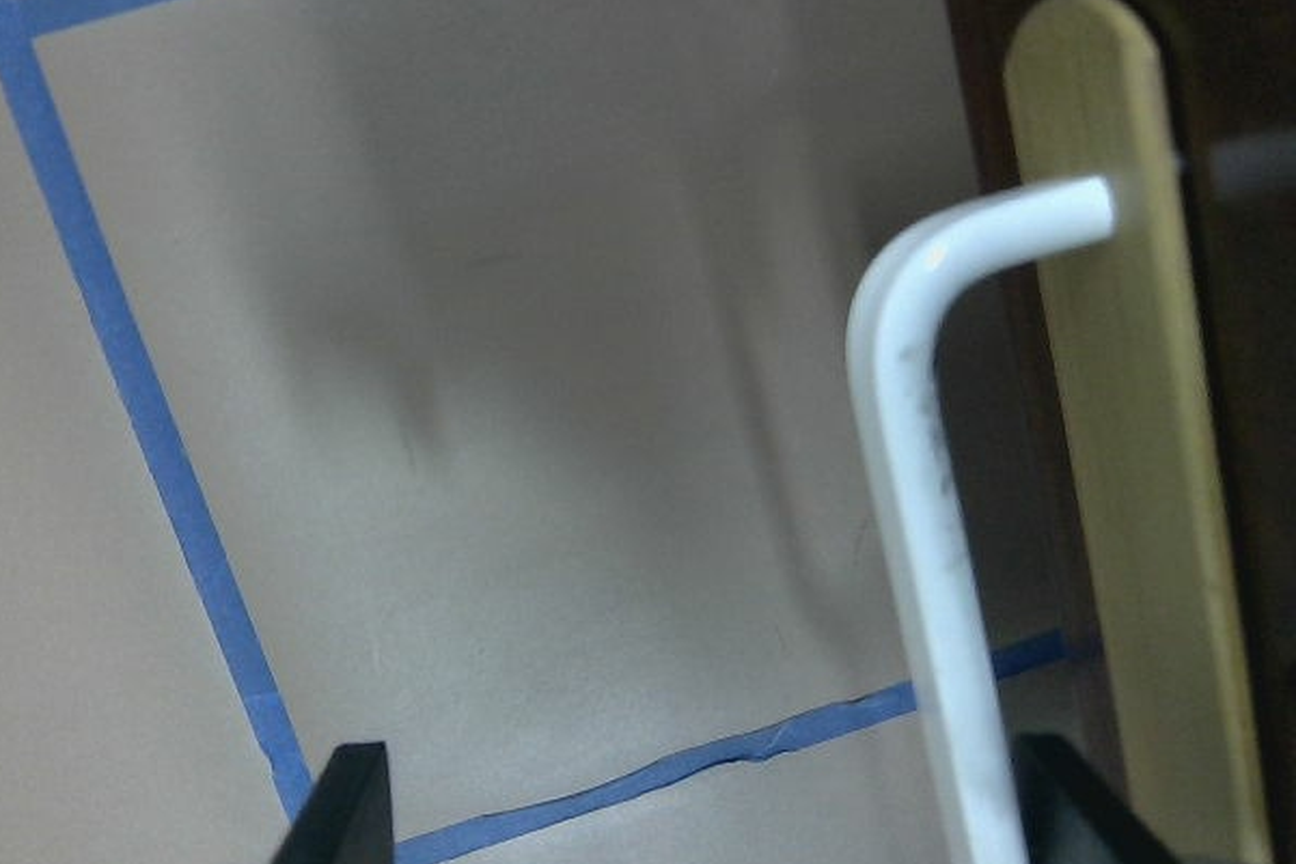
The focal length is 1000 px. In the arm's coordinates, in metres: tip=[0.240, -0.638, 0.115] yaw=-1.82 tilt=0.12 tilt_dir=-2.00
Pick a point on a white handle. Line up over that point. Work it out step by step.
White handle: at (930, 524)
Spot straight below the gripper: (609, 551)
Offset right in the image: about 0.023 m
Offset up in the image: about 0.047 m
Image right, in the arm's axes = (cos(yaw), sin(yaw)) = (cos(-1.82), sin(-1.82)) = (-0.247, -0.969)
Image up, in the arm's axes = (-sin(yaw), cos(yaw)) = (0.969, -0.247)
Move = offset right * image right + offset up * image up = 0.023 * (-0.247, -0.969) + 0.047 * (0.969, -0.247) = (0.040, -0.034) m
New position = tip + move = (0.240, -0.638) + (0.040, -0.034) = (0.280, -0.672) m
Length of the move = sqrt(0.040^2 + (-0.034)^2) = 0.052 m
Lined up to begin with (within 0.02 m)? 0.052 >= 0.02, so no
